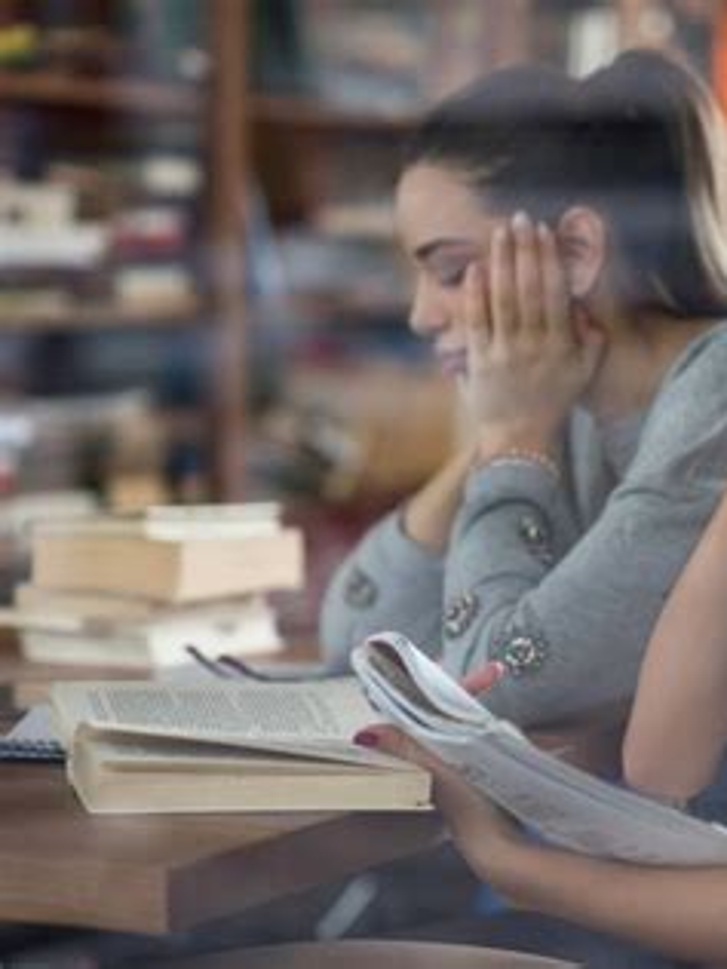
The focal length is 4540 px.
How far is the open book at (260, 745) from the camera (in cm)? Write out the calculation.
Endpoints: (65, 773), (421, 770)
Real span ≈ 22.5 cm
Span in pixels = √((421 − 65)² + (773 − 770)²) = 356 px
Distance from the camera = focal length × real span ÷ span in pixels = 4540 × 22.5 ÷ 356 = 286.9 cm
